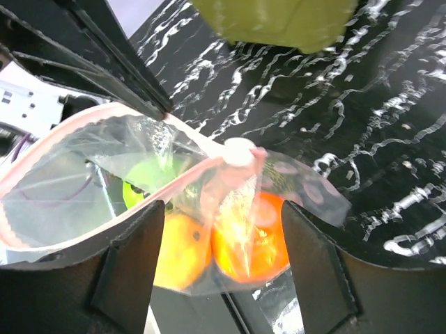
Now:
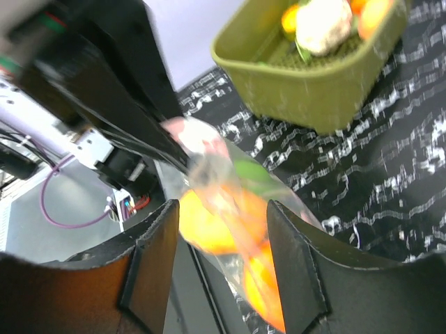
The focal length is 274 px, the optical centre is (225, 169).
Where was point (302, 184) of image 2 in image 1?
[290, 118]
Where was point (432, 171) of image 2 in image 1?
[445, 81]
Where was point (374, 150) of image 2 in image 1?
[374, 62]
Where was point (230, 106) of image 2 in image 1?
[199, 35]
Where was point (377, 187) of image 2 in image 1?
[377, 111]
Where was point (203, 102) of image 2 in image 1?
[169, 36]
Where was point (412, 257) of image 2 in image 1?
[419, 190]
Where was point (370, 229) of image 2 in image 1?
[371, 162]
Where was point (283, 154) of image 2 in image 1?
[265, 87]
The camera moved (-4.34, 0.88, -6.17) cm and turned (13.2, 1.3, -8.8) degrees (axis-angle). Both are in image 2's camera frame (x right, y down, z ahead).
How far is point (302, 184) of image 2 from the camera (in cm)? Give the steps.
Match in image 1: (290, 118)
Lens distortion: small
Without the rotation = (290, 118) rotated by (-13.2, -1.3, 8.8) degrees = (285, 191)
Shift in x = 285 − 302 = -17 px
Pixels from centre = 285 − 225 = 60 px
Depth = (focal length × move right − pixels from centre × move ahead) / shift = (274 × (-4.34) − 60 × (-6.17)) / (-17) = (-1189.16 − (-370.2)) / (-17) = -818.96 / (-17) = 48.2 cm
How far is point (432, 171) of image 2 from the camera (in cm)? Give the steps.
Match in image 1: (445, 81)
Lens distortion: small
Without the rotation = (445, 81) rotated by (-13.2, -1.3, 8.8) degrees = (434, 180)
Shift in y = 180 − 171 = 9 px, too small to triangulate
Estimated depth ≈ 40.8 cm
